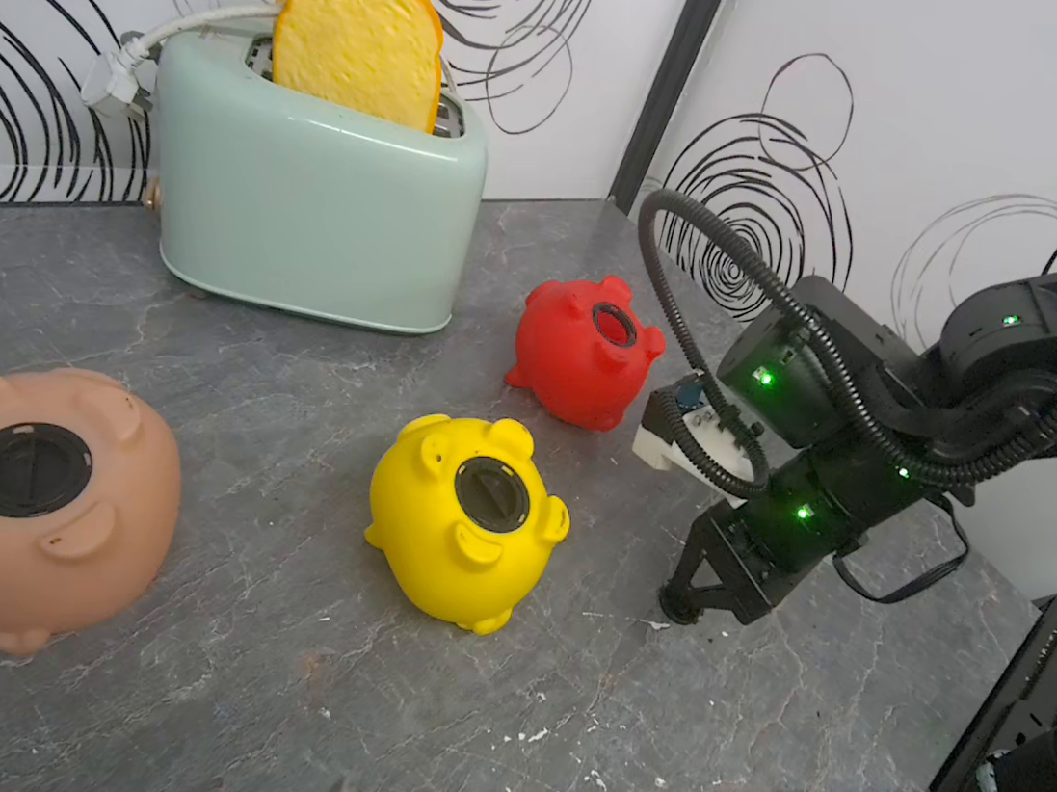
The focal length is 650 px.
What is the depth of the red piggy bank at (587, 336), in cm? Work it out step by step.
Real size ≈ 12.0 cm
Endpoints: (545, 407), (622, 281)
Size in the image = √((622 − 545)² + (407 − 281)²) = 148 px
Depth = focal length × real size ÷ size in the image = 650 × 12.0 ÷ 148 = 52.7 cm
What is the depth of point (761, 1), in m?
0.779
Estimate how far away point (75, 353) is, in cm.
43.8
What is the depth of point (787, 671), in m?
0.478
